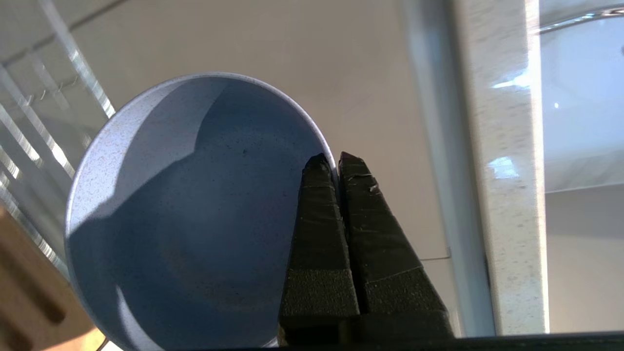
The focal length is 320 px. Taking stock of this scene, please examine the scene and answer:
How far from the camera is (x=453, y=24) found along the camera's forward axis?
20.6 cm

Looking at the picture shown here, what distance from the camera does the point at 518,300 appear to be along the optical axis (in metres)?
0.303

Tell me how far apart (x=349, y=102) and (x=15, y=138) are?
36.6 centimetres

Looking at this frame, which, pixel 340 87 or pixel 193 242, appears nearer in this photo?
pixel 193 242

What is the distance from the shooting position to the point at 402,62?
0.761ft

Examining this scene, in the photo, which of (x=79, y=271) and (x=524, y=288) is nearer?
(x=79, y=271)

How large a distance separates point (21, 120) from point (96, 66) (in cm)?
12.7

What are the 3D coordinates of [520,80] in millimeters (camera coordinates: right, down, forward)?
(146, -69, 217)

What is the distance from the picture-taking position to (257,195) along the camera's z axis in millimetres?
166

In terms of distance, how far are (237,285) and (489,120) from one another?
20.5 centimetres

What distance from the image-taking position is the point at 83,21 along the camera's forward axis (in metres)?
0.267

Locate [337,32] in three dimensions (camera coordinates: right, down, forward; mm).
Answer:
(21, -107, 231)

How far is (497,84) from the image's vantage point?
0.717 ft

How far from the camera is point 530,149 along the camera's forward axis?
23.8 centimetres

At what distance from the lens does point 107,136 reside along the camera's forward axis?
141 millimetres

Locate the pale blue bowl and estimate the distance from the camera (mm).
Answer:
(195, 214), 166 mm

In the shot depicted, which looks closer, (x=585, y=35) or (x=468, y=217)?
(x=468, y=217)

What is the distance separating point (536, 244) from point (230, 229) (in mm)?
264
